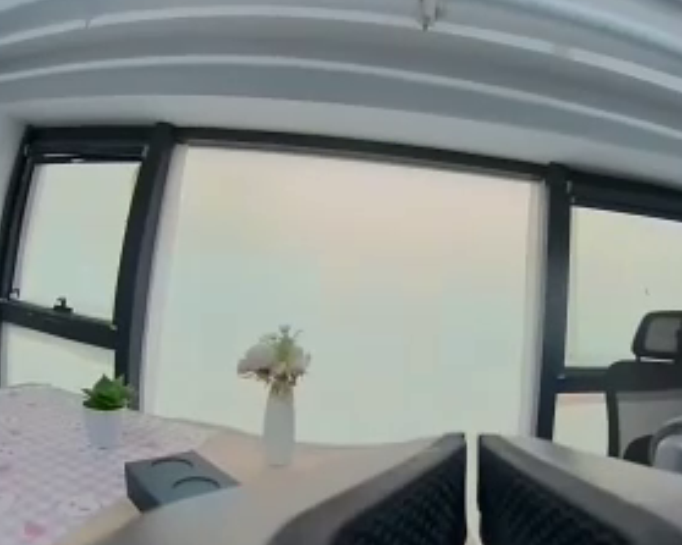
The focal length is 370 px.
closer to camera: the container located at x=179, y=480 or the spot at pixel x=140, y=326?
container located at x=179, y=480

